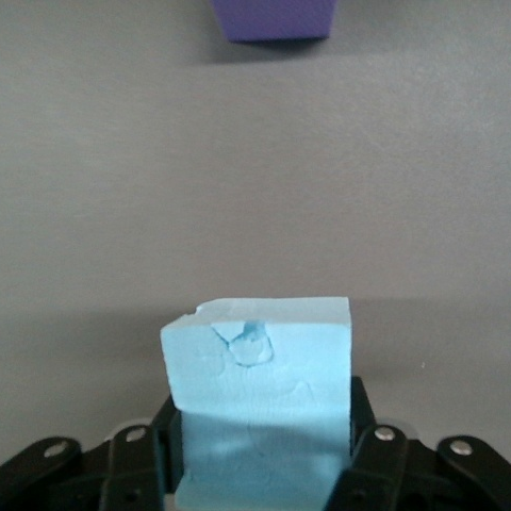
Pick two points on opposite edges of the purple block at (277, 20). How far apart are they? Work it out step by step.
Real size ≈ 6.0 cm
Edge pixels: (219, 20), (331, 20)
Apparent size = 331 − 219 = 112 px
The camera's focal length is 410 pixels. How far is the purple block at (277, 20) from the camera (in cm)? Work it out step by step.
Distance = focal length × real size ÷ apparent size = 410 × 6.0 ÷ 112 = 22.0 cm
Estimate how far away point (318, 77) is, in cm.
24.5
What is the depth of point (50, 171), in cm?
25.3
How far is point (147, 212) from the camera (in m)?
0.255
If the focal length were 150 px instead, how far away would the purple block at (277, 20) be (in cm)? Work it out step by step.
Distance = focal length × real size ÷ apparent size = 150 × 6.0 ÷ 112 = 8.0 cm
